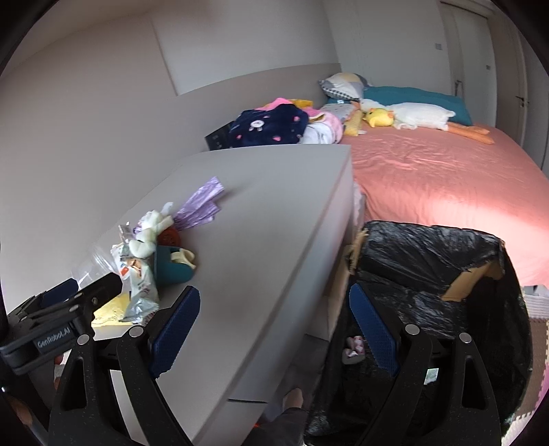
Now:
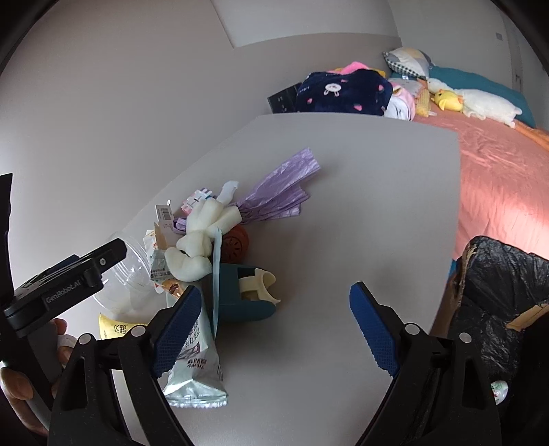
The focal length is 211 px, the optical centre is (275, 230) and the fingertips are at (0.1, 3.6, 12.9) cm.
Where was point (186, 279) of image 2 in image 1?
[141, 256]
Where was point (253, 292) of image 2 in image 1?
[178, 259]
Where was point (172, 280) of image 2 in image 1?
[132, 258]
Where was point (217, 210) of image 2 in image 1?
[158, 217]
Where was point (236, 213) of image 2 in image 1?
[170, 219]
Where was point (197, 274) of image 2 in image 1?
[148, 252]
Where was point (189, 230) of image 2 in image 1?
[143, 229]
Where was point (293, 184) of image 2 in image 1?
[207, 201]
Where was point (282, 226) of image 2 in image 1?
[202, 228]
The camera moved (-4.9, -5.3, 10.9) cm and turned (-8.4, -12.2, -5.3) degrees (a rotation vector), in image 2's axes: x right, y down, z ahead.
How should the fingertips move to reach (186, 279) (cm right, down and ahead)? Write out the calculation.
In image 1: (141, 256)
Lens distortion: large, but it has little effect on this depth
Without the rotation = (141, 256) rotated by (8.4, 12.2, 5.3) degrees = (197, 215)
Shift in y = 215 - 279 = -64 px
Pixels from centre = 215 - 230 = -15 px
Depth = (focal length · move down - pixels from centre · move ahead) / shift = (211 · (-5.3) - (-15) · 10.9) / (-64) = (-1118.3 - (-163.5)) / (-64) = -954.8 / (-64) = 14.9 cm
Right of the camera ≈ -6.8 cm
Down from the camera ≈ 3.8 cm
From the fingertips = (right, down, depth) - fingertips = (-6.8, 3.8, 14.9) - (0.1, 3.6, 12.9) = (-6.9, 0.2, 2.0) cm
Between the fingers? no
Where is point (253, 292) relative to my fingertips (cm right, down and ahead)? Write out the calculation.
In image 1: (178, 259)
Lens distortion: small
Without the rotation = (178, 259) rotated by (8.4, 12.2, 5.3) degrees = (228, 220)
Shift in y = 220 - 292 = -72 px
Pixels from centre = 220 - 230 = -10 px
Depth = (focal length · move down - pixels from centre · move ahead) / shift = (211 · (-5.3) - (-10) · 10.9) / (-72) = (-1118.3 - (-109)) / (-72) = -1009.3 / (-72) = 14.0 cm
Right of the camera = (x - centre x) · depth / focal length = (253 - 275) · 14.0 / 211 = -1.5 cm
Down from the camera = (y - centre y) · depth / focal length = (292 - 230) · 14.0 / 211 = 4.1 cm
From the fingertips = (right, down, depth) - fingertips = (-1.5, 4.1, 14.0) - (0.1, 3.6, 12.9) = (-1.6, 0.5, 1.1) cm
Between the fingers? maybe
